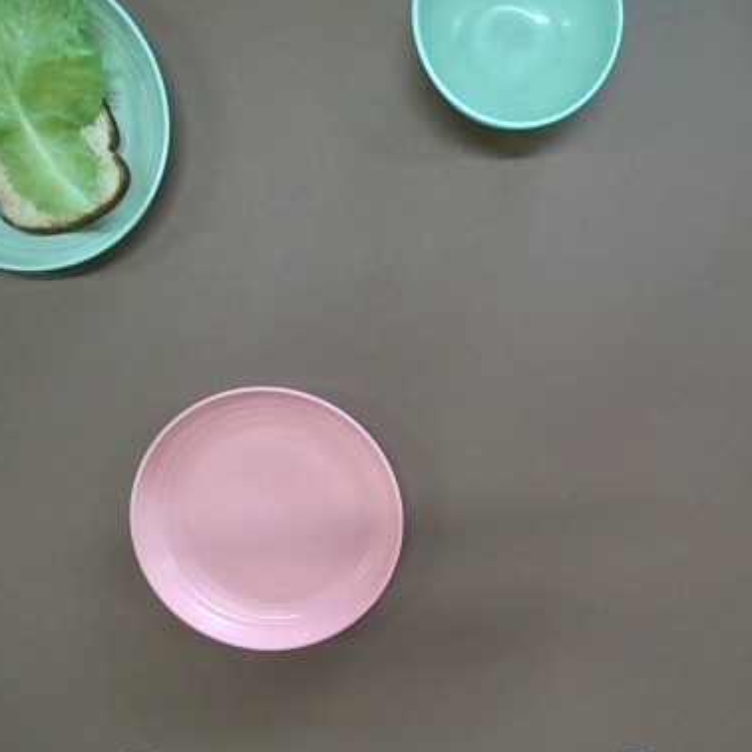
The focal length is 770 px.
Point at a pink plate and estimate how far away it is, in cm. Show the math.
Position in the image: (263, 520)
Opposite edges: (130, 519), (402, 519)
Span in the image = 402 − 130 = 272 px
True span ≈ 19.9 cm
Depth = focal length × true span / span in the image = 770 × 19.9 / 272 = 56.3 cm
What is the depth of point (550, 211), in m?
0.557
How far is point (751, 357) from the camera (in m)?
0.584
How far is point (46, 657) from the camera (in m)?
0.598
